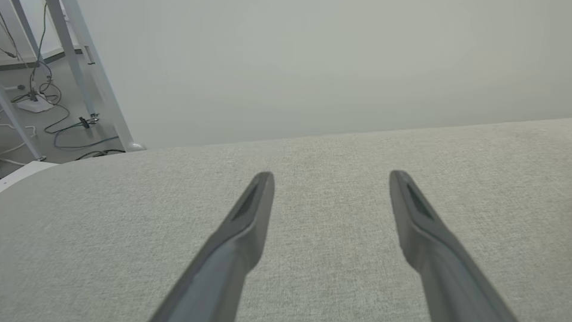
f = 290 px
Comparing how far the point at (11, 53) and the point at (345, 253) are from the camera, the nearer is the point at (345, 253).
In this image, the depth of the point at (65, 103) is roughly one thousand seven hundred thirty-six millimetres.
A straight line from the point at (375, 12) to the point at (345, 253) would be four hundred sixty-one millimetres long.
